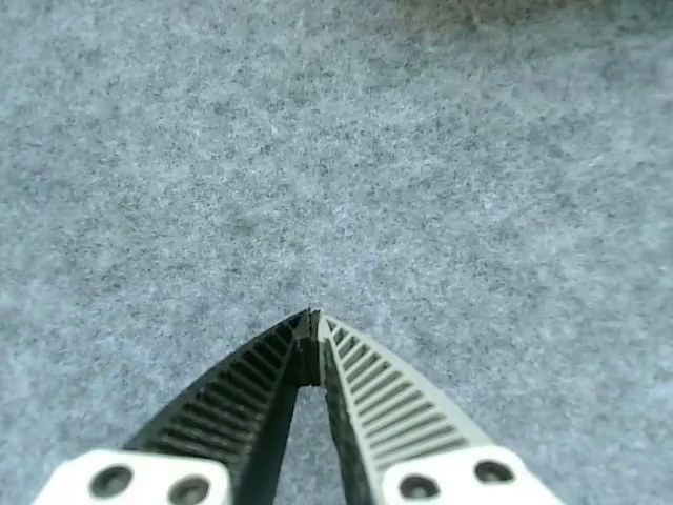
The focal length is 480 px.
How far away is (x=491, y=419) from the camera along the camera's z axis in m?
0.13

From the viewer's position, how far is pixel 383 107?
130 millimetres

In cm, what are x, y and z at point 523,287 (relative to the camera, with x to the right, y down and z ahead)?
(5.4, 1.2, 13.4)

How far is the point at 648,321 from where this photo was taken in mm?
134

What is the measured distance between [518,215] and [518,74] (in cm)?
3.8

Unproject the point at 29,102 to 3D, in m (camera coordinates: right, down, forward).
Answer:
(-0.085, -0.041, 0.136)

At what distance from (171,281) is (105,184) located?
0.03m

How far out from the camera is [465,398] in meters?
0.14

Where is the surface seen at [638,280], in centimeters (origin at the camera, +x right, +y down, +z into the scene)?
(8.7, 1.0, 13.5)

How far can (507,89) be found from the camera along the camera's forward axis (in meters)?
0.13

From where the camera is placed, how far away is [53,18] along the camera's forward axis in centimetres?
13.6

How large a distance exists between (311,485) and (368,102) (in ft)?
0.35

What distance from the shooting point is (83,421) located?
0.14 m

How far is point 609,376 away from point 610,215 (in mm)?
45

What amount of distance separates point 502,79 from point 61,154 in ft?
0.41

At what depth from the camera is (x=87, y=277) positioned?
141 millimetres

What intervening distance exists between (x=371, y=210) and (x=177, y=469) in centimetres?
8.4

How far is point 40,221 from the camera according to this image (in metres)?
0.14
